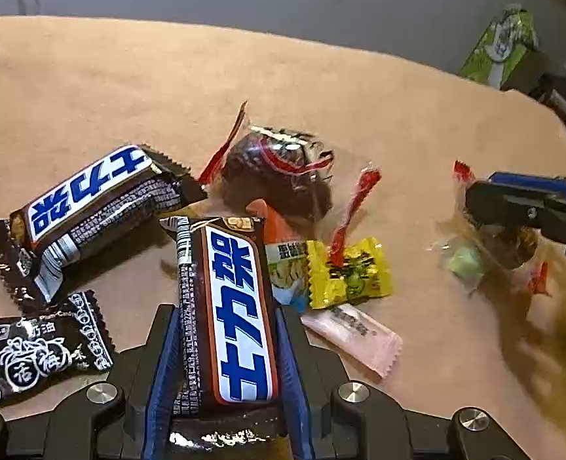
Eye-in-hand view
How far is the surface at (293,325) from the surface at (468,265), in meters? I'd say 0.139 m.
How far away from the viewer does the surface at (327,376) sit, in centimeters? About 8.9 cm.
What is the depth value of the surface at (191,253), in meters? It's 0.115 m away.
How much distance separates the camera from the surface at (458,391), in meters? The camera is 0.158 m from the surface at (458,391).
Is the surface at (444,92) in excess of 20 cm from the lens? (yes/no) yes
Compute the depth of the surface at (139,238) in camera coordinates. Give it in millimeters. The surface at (139,238) sits about 146 mm away.
